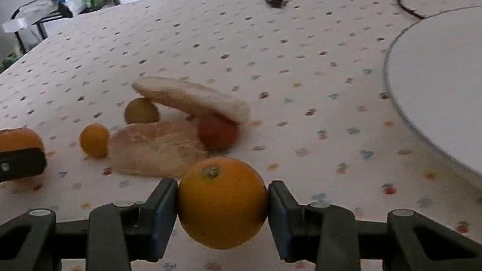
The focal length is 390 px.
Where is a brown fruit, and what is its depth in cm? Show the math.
Pixel: (217, 132)
Opposite edges: (198, 126), (235, 143)
Apparent size = √((235 - 198)² + (143 - 126)²) = 41 px
Actual size ≈ 2.5 cm
Depth = focal length × actual size / apparent size = 390 × 2.5 / 41 = 23.8 cm
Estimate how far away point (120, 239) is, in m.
0.08
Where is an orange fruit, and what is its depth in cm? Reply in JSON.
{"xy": [223, 197], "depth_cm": 11.9}
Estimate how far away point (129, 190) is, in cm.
23.3
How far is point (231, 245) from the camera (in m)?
0.12
